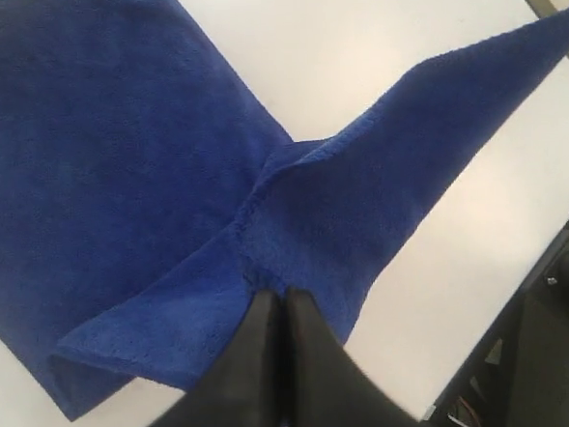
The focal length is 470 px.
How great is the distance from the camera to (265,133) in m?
0.441

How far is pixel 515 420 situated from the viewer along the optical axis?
1.782ft

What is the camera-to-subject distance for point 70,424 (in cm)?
33.8

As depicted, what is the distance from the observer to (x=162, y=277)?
0.375 m

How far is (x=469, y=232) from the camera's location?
1.688 feet

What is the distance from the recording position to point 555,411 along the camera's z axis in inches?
21.55

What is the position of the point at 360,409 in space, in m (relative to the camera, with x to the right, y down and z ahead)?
(0.011, 0.028, 0.070)

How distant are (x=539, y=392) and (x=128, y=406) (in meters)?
0.440

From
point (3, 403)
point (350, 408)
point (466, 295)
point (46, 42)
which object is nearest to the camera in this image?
point (350, 408)

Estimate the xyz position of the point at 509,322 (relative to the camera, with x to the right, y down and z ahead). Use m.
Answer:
(0.247, 0.119, 0.538)

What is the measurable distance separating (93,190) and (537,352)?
1.585ft

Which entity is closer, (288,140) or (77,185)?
(77,185)

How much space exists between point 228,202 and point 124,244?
9.3 cm

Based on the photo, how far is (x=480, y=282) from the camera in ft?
1.641

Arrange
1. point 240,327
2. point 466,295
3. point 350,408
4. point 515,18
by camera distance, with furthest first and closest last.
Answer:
point 515,18 → point 466,295 → point 240,327 → point 350,408

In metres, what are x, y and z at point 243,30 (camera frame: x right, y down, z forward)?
(-0.041, -0.184, 0.474)

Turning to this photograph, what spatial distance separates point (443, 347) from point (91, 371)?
1.026 feet

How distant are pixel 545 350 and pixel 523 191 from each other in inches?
6.91

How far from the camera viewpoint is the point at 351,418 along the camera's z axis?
6.7 cm

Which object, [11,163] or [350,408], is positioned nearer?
[350,408]

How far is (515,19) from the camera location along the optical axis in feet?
2.092

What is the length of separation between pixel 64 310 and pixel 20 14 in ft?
0.815

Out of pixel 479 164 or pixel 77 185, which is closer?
pixel 77 185
